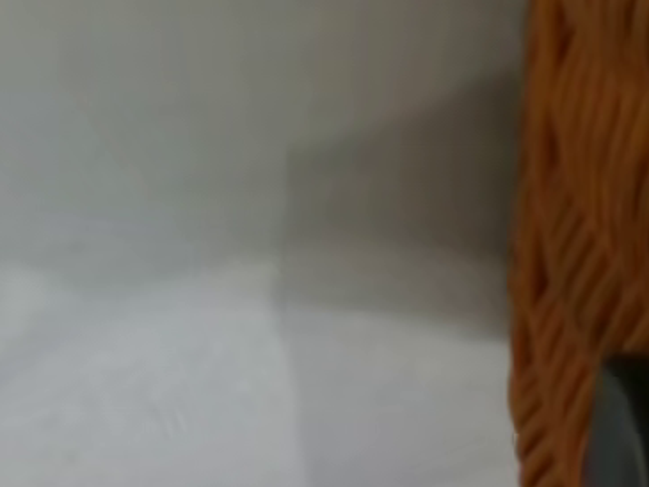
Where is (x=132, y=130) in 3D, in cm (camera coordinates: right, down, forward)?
(-3.2, -1.9, 18.0)

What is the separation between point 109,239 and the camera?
0.187 meters

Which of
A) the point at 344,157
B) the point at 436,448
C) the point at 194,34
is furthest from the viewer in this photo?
the point at 436,448

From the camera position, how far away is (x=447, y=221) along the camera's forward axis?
0.211 meters

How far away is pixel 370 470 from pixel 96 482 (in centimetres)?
5.8

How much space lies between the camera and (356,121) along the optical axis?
195mm

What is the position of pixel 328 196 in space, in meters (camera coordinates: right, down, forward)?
(0.001, -0.009, 0.199)

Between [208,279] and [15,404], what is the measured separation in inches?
1.60

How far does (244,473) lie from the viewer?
0.221 m

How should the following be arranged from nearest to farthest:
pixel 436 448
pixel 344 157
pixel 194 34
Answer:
1. pixel 194 34
2. pixel 344 157
3. pixel 436 448

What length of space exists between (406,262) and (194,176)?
4.8 centimetres

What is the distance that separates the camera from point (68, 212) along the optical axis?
18.2cm

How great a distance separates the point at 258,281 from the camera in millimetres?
202

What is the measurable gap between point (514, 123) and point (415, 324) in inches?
1.77

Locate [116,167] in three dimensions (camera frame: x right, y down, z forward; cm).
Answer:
(-3.5, -1.3, 18.2)

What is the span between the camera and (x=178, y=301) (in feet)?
0.649

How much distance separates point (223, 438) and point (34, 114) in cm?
7.7

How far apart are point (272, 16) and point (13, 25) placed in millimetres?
42

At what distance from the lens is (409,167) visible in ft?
0.666

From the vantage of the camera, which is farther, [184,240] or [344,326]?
[344,326]

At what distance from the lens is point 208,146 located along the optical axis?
7.33 inches

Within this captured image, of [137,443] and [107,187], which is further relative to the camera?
[137,443]

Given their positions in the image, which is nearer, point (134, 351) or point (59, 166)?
point (59, 166)
